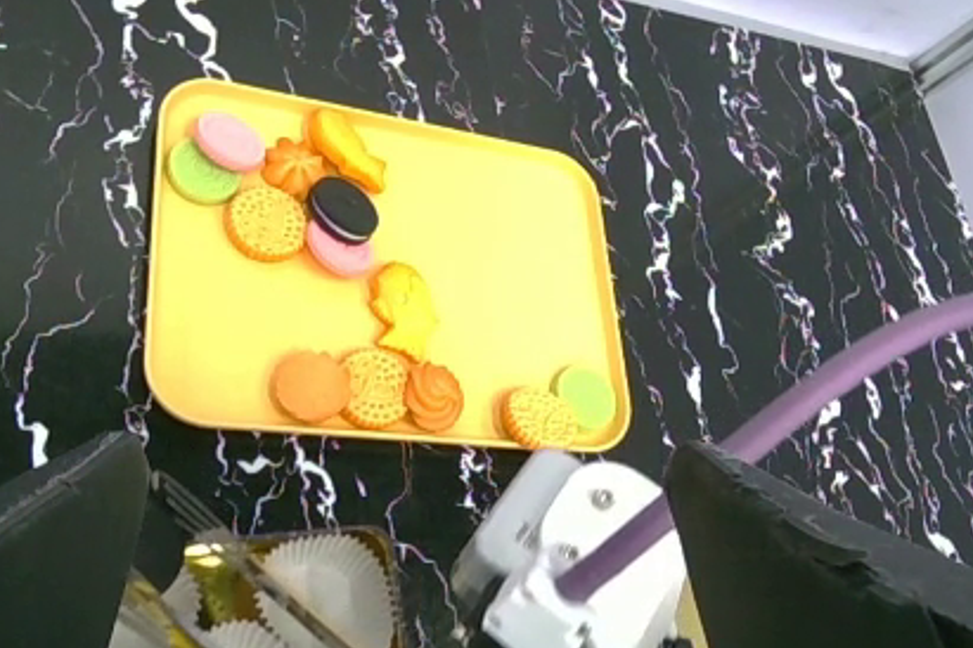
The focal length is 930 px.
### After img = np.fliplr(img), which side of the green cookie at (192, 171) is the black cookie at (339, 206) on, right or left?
left

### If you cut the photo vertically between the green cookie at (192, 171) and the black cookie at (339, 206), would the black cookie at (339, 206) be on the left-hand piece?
no

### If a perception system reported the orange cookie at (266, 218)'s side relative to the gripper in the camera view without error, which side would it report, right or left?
left

